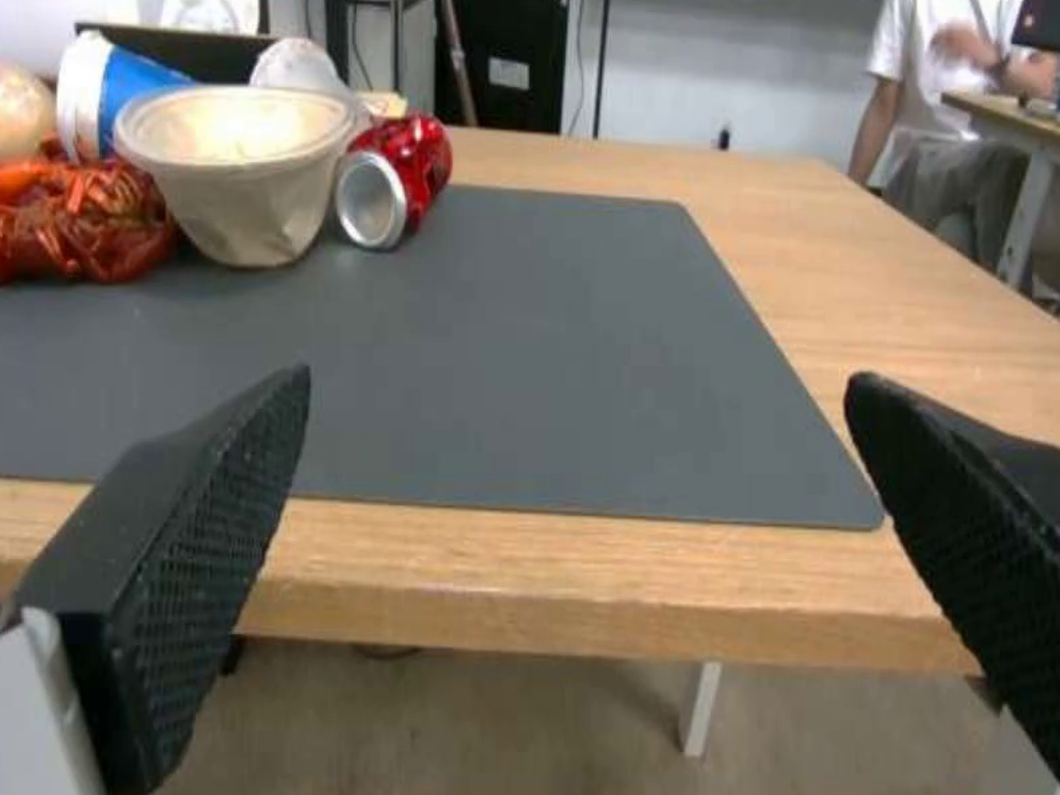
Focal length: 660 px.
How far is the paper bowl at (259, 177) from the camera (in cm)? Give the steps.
Actual span ≈ 11.0 cm
Opposite edges: (139, 167), (331, 184)
Apparent span = √((331 - 139)² + (184 - 167)²) = 193 px
Distance = focal length × actual span / apparent span = 660 × 11.0 / 193 = 37.6 cm
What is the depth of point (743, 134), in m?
2.927
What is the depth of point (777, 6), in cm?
274.7
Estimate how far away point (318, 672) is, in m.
1.143
